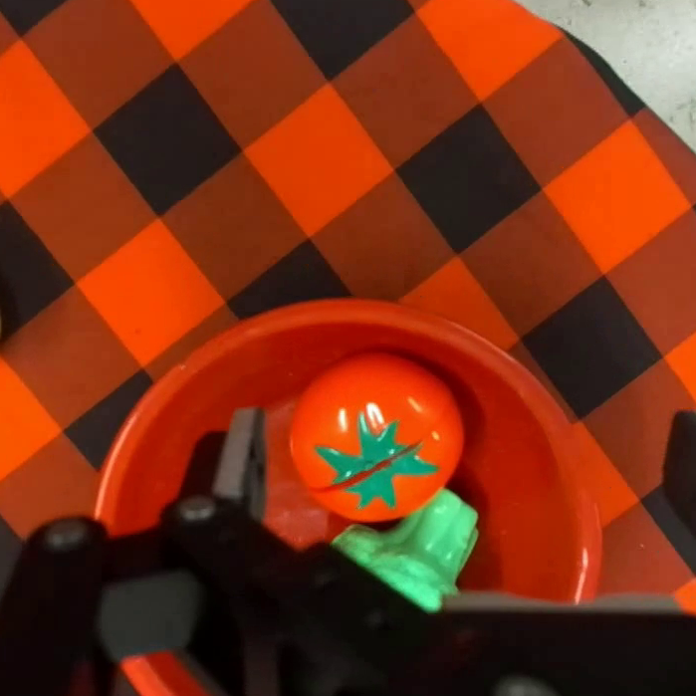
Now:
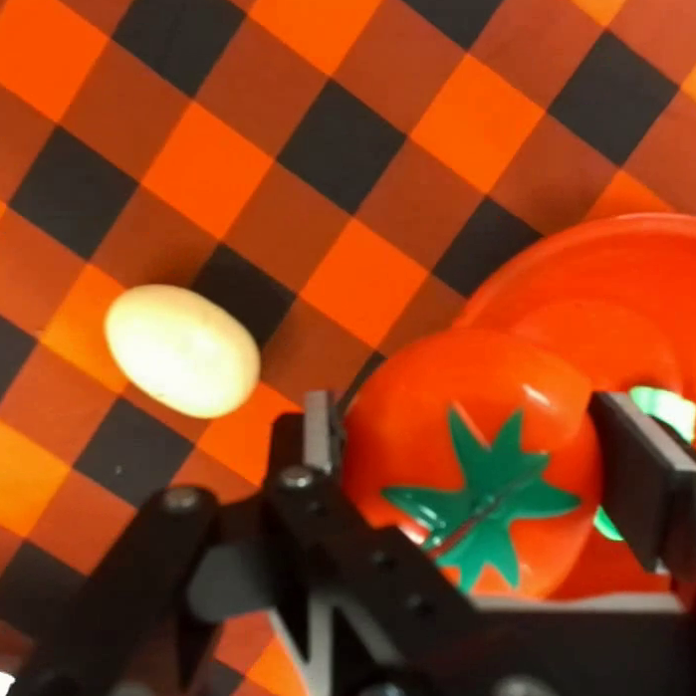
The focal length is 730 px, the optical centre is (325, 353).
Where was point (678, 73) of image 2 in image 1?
[544, 173]
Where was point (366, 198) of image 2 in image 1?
[179, 202]
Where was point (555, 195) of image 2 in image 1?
[381, 261]
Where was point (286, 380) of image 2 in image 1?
[36, 372]
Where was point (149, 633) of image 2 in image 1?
on the gripper
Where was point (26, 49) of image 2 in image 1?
out of view
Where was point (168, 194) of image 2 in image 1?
out of view
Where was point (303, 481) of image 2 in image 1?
on the gripper
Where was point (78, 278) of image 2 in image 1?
out of view
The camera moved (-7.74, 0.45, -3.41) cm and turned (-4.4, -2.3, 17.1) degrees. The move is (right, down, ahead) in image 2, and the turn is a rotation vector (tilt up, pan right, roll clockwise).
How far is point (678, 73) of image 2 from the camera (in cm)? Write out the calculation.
Same point in image 1: (544, 173)
Lens distortion: small
With the camera's turn undone = (544, 173) rotated by (4.4, 2.3, -17.1) degrees = (508, 47)
Parallax in x = 508 - 678 = -170 px
Pixels from centre = 508 - 325 = 183 px
Depth = (focal length * move right - pixels from centre * move ahead) / parallax = (730 * (-7.74) - 183 * (-3.41)) / (-170) = (-5650.2 - (-624.03)) / (-170) = -5026.17 / (-170) = 29.6 cm
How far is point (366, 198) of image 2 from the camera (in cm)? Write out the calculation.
Same point in image 1: (179, 202)
Lens distortion: small
With the camera's turn undone = (179, 202) rotated by (4.4, 2.3, -17.1) degrees = (160, 191)
Parallax in x = 160 - 366 = -206 px
Pixels from centre = 160 - 325 = -165 px
Depth = (focal length * move right - pixels from centre * move ahead) / parallax = (730 * (-7.74) - (-165) * (-3.41)) / (-206) = (-5650.2 - 562.65) / (-206) = -6212.85 / (-206) = 30.2 cm
